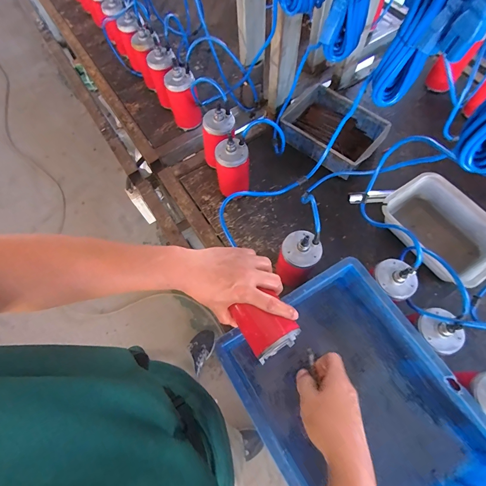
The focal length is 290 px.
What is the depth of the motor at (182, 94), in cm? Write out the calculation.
Opposite edges: (175, 66), (192, 129)
Real size ≈ 17.5 cm
Size in the image = √((192 - 175)² + (129 - 66)²) = 65 px
Distance from the camera = focal length · real size / size in the image = 290 · 17.5 / 65 = 78.1 cm
